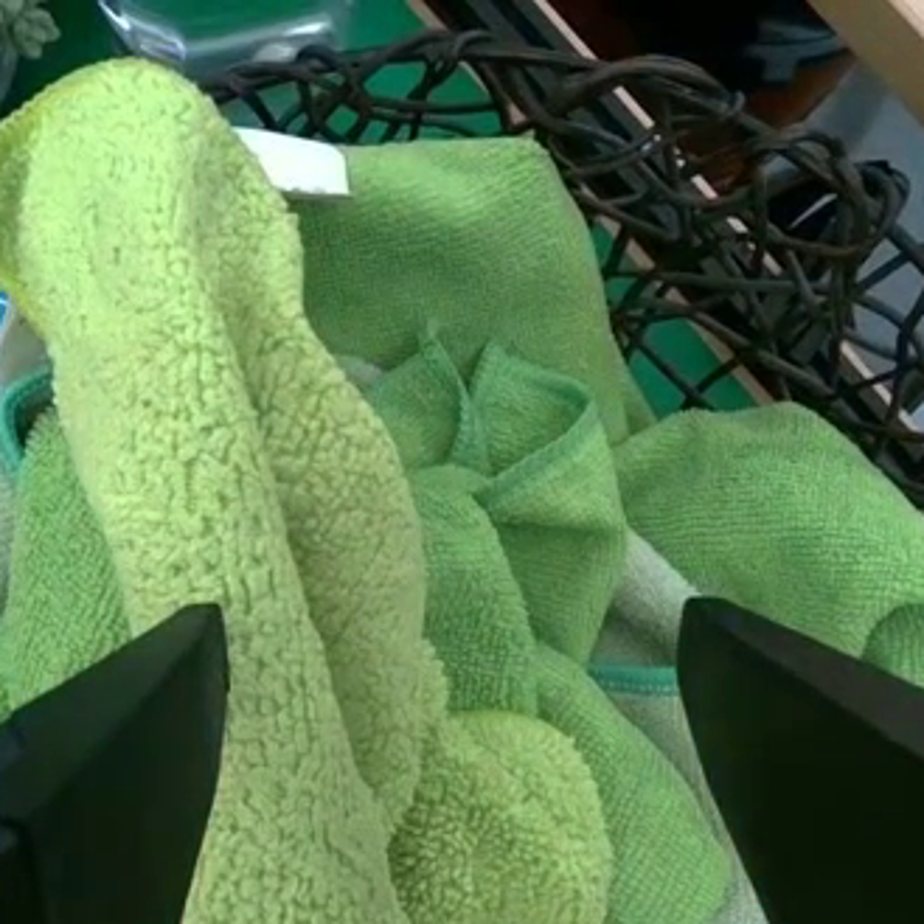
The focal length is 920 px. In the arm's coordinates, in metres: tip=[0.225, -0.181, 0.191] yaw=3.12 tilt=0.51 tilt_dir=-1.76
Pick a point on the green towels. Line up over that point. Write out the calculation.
Green towels: at (394, 565)
Spot straight below the gripper: (405, 654)
Gap right in the image ≈ -0.001 m
Gap up in the image ≈ 0.014 m
Image right, in the arm's axes = (cos(yaw), sin(yaw)) = (cos(3.12), sin(3.12)) = (-1.000, 0.022)
Image up, in the arm's axes = (-sin(yaw), cos(yaw)) = (-0.022, -1.000)
Move = gap right × image right + gap up × image up = -0.001 × (-1.000, 0.022) + 0.014 × (-0.022, -1.000) = (0.001, -0.014) m
Target = tip + move = (0.225, -0.181) + (0.001, -0.014) = (0.226, -0.195) m
Length of the move = √(0.001² + (-0.014)²) = 0.014 m
Lined up before the move (within 0.02 m)? 0.014 < 0.02, so yes
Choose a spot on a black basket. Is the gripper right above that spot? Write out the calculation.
Black basket: at (787, 313)
Spot straight below the gripper: (405, 654)
Gap right in the image ≈ 0.130 m
Gap up in the image ≈ 0.098 m
Image right, in the arm's axes = (cos(yaw), sin(yaw)) = (cos(3.12), sin(3.12)) = (-1.000, 0.022)
Image up, in the arm's axes = (-sin(yaw), cos(yaw)) = (-0.022, -1.000)
Move = gap right × image right + gap up × image up = 0.130 × (-1.000, 0.022) + 0.098 × (-0.022, -1.000) = (-0.132, -0.095) m
Target = tip + move = (0.225, -0.181) + (-0.132, -0.095) = (0.093, -0.276) m
Length of the move = √((-0.132)² + (-0.095)²) = 0.163 m
Lined up (within 0.02 m)? 0.163 ≥ 0.02, so no
